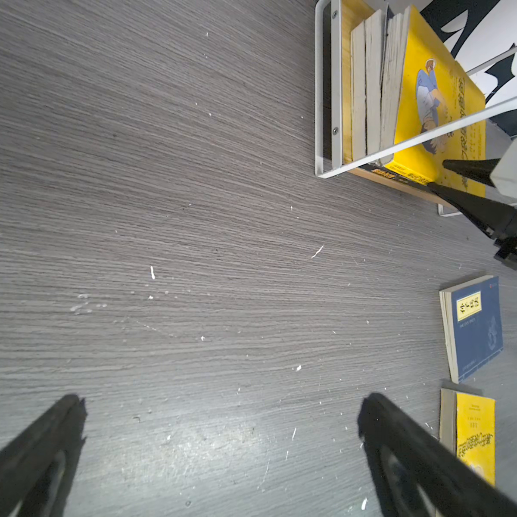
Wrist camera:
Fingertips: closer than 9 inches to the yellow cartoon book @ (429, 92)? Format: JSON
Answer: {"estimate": false}
